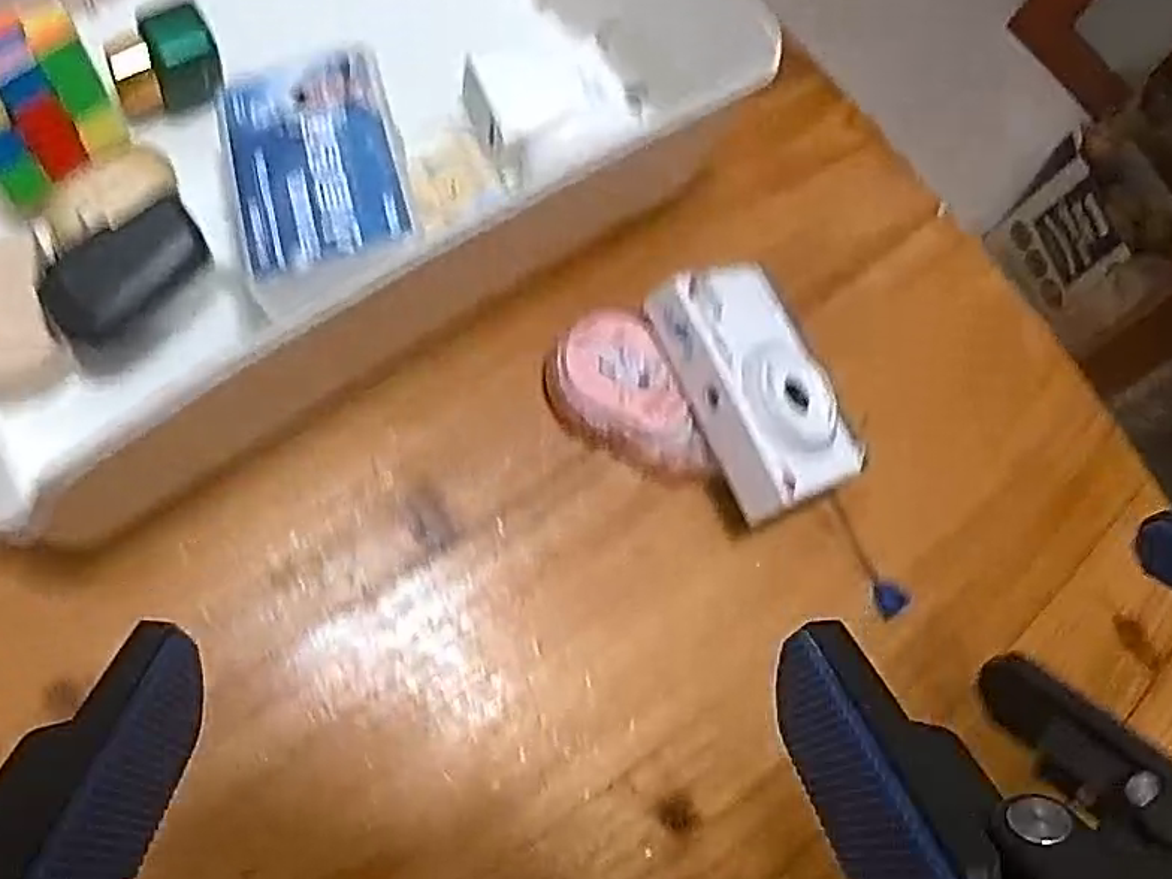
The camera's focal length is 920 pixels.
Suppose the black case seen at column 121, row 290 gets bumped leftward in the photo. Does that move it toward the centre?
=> no
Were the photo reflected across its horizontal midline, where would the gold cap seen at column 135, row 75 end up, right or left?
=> left
